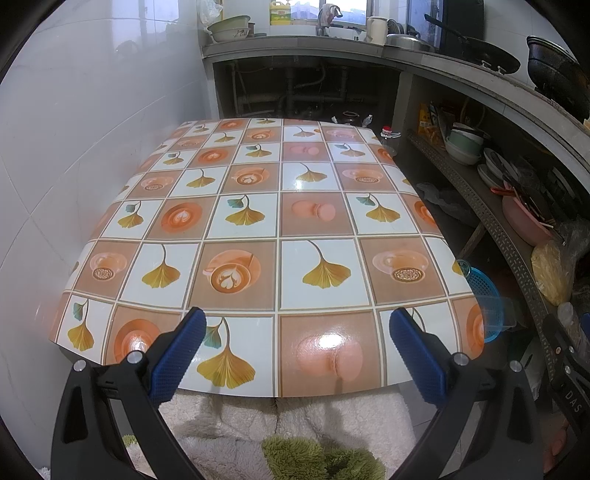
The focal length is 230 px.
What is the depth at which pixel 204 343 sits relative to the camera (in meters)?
0.190

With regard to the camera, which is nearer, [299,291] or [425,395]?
[425,395]

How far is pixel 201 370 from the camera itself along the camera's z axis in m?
0.175

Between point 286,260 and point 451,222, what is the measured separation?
3.632 feet

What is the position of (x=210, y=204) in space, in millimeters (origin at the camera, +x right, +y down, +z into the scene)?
(-129, -69, 327)

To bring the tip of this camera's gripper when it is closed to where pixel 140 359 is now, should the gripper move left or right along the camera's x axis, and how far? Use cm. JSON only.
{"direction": "left", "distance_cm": 5.6}

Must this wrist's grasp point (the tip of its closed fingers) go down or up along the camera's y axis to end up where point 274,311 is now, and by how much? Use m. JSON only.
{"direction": "down", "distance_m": 0.026}

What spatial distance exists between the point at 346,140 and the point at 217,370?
0.512m

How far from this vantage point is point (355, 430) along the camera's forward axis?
162 mm

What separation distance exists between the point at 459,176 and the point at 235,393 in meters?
0.909

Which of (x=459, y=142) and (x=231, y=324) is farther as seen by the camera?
(x=459, y=142)

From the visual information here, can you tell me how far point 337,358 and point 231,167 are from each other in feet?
1.209

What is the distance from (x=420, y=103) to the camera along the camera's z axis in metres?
0.802

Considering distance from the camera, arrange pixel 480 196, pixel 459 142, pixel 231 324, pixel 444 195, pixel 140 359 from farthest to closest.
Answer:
pixel 444 195 → pixel 459 142 → pixel 480 196 → pixel 231 324 → pixel 140 359

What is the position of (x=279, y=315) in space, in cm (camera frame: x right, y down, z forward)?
(-1.5, 6.3, 21.2)

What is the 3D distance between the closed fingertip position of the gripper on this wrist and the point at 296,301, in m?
0.094

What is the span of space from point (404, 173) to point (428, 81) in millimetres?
557

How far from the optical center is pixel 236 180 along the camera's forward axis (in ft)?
1.207

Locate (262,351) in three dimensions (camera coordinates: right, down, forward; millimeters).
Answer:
(-29, 92, 189)

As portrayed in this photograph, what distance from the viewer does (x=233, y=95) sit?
1272 millimetres

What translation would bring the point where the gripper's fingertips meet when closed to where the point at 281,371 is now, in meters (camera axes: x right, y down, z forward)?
(-0.012, 0.072, 0.048)

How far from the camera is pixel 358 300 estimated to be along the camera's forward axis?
8.72 inches

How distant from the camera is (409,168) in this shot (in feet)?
3.611

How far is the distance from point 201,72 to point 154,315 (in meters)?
1.151

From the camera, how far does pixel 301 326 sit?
20.4 cm

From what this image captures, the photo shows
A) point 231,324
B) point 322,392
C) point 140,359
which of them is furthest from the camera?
point 231,324
